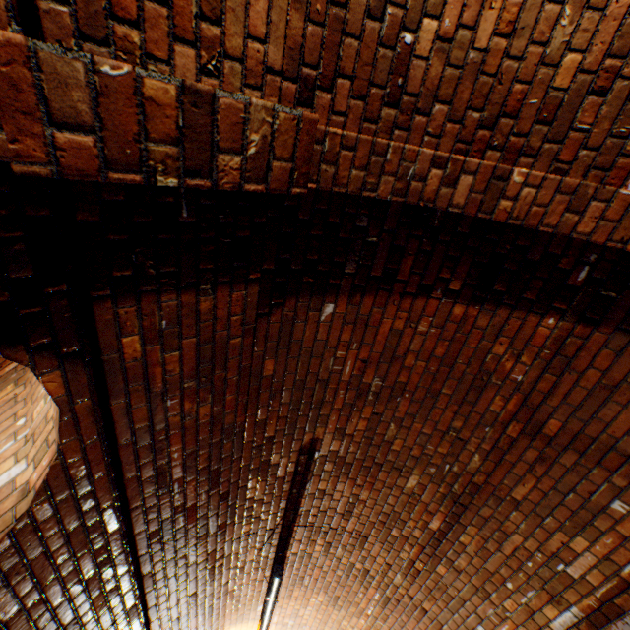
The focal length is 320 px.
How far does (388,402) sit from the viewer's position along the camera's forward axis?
272 centimetres

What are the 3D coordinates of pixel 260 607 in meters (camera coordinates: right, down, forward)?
(-0.80, 4.30, 4.62)

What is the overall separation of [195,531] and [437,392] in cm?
235

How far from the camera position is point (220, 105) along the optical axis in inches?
45.3

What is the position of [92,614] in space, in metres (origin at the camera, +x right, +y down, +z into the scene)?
(-1.70, 2.29, 2.41)

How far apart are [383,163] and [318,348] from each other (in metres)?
1.34

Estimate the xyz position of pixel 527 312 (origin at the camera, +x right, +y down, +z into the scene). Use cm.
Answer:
(143, -2, 213)

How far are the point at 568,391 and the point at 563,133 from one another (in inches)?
64.6

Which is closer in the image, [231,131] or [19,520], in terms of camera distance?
[231,131]

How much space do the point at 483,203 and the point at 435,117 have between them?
21.1 inches

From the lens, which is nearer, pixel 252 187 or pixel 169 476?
pixel 252 187

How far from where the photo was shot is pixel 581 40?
1532 mm

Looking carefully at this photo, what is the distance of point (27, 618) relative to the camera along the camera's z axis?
188cm

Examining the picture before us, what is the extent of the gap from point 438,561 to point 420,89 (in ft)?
13.9

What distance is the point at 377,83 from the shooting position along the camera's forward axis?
1.60m

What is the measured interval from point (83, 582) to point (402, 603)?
11.9 ft

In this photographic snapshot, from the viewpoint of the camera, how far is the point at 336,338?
2.38m

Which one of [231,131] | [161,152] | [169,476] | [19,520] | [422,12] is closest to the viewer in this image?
[161,152]

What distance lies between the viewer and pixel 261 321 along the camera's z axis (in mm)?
2102

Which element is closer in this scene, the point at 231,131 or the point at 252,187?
the point at 231,131

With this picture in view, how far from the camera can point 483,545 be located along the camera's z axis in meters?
2.97

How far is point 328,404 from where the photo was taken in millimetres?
2719

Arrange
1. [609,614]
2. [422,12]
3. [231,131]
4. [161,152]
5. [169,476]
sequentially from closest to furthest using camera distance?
1. [161,152]
2. [231,131]
3. [422,12]
4. [169,476]
5. [609,614]
